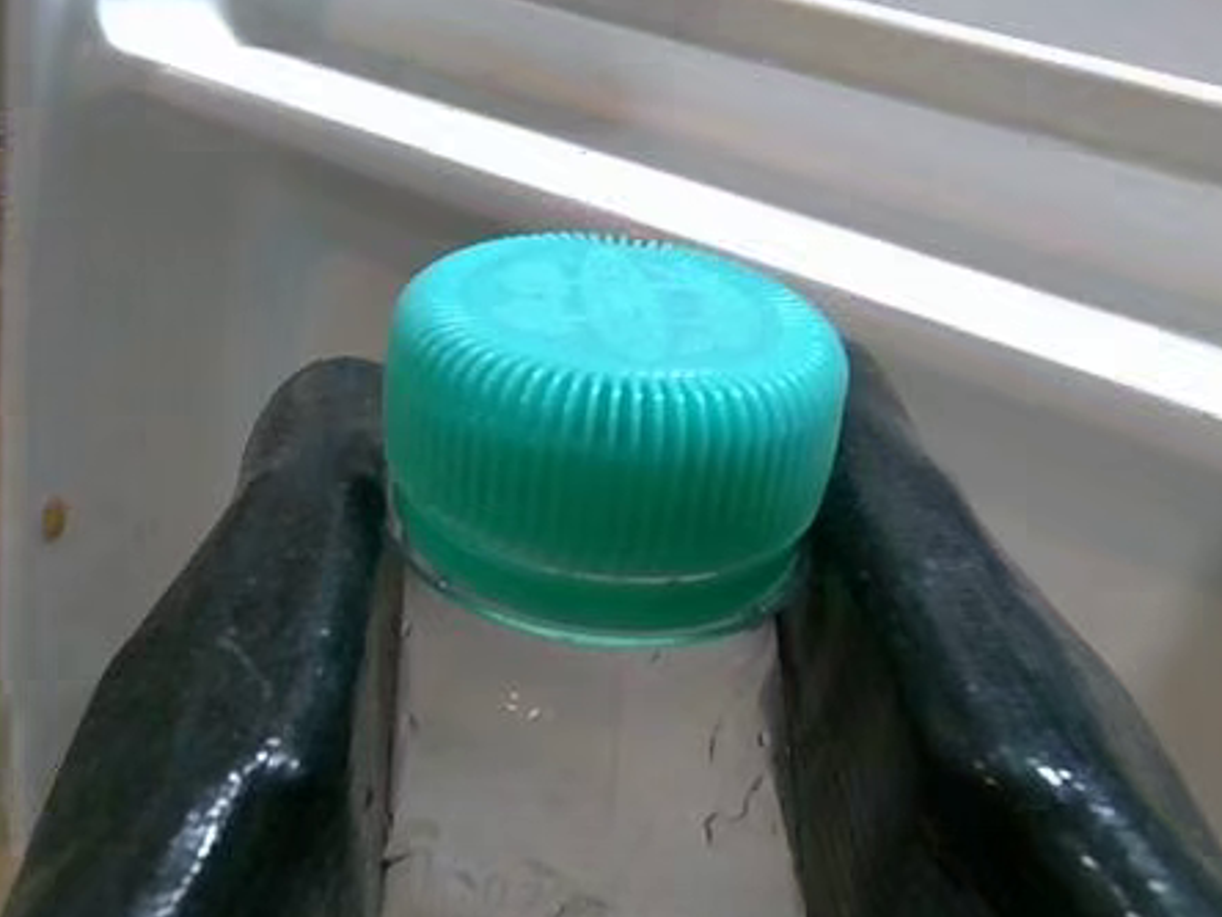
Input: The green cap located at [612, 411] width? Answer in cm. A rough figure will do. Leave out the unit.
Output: 3
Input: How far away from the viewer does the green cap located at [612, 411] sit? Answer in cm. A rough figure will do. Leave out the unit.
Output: 6
